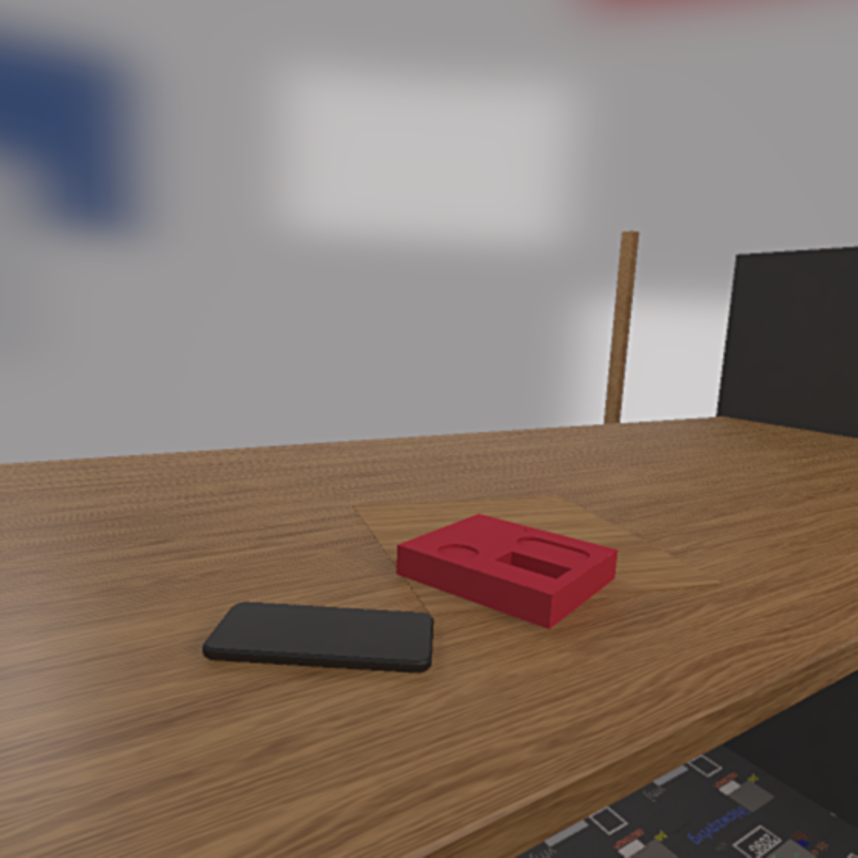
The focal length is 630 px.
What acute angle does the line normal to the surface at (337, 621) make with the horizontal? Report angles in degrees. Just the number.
90

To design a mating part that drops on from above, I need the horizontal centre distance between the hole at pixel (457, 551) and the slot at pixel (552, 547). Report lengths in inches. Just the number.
3.2

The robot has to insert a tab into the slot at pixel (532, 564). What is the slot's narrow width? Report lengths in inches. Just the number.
1.1

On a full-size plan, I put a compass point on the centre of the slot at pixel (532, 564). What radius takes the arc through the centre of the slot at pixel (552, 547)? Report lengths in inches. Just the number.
1.8

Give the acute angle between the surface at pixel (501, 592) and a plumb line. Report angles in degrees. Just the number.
0

